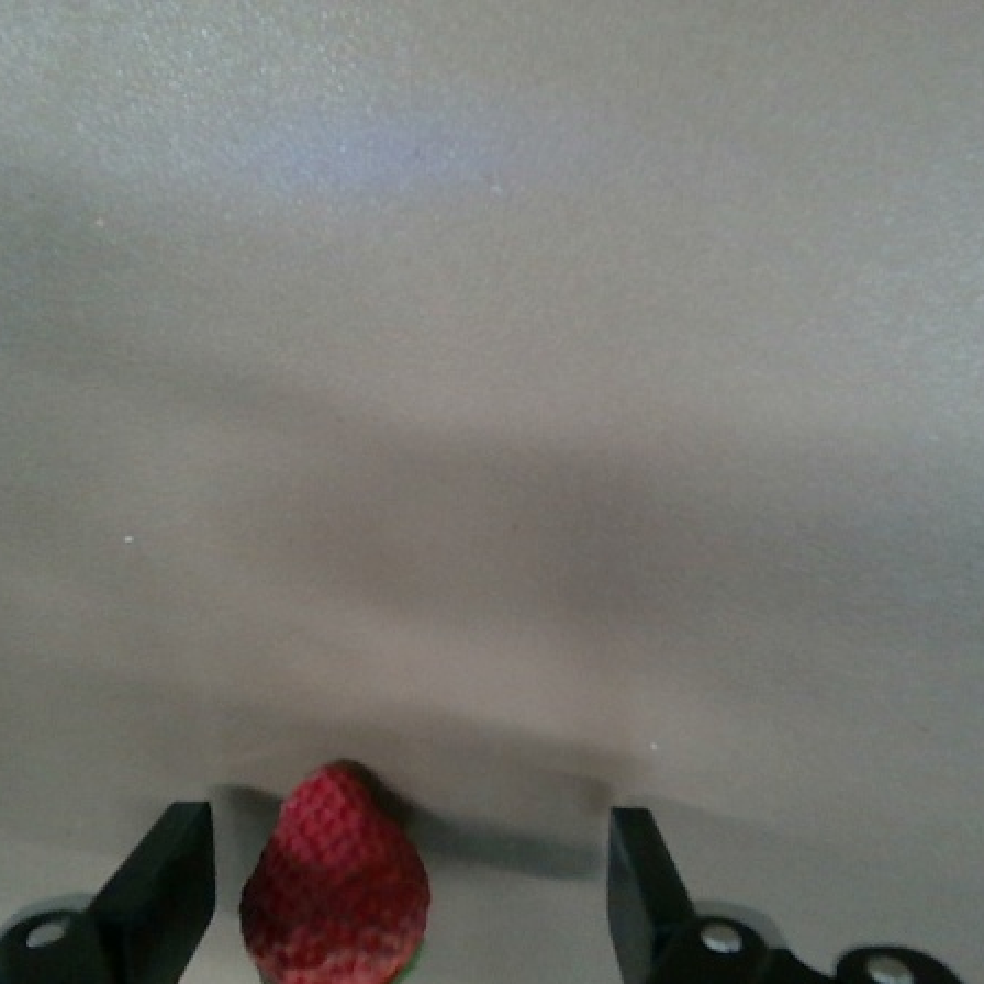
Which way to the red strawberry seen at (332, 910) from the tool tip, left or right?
Left!
